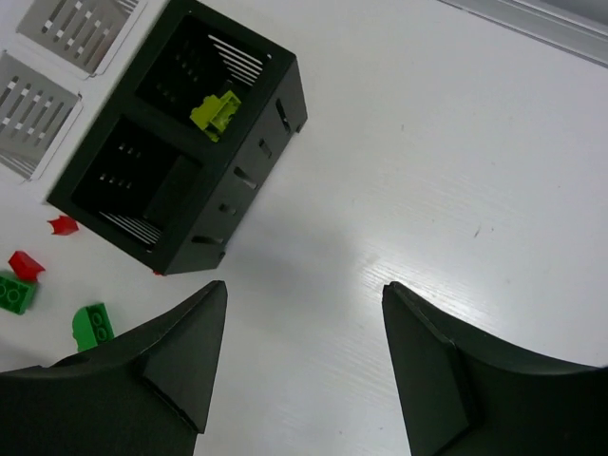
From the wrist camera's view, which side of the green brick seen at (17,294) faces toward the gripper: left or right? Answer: Right.
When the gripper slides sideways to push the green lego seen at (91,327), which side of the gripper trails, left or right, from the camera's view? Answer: Right.
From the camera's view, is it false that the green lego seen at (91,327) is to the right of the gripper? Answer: Yes.
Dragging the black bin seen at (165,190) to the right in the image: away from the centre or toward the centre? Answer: Toward the centre.
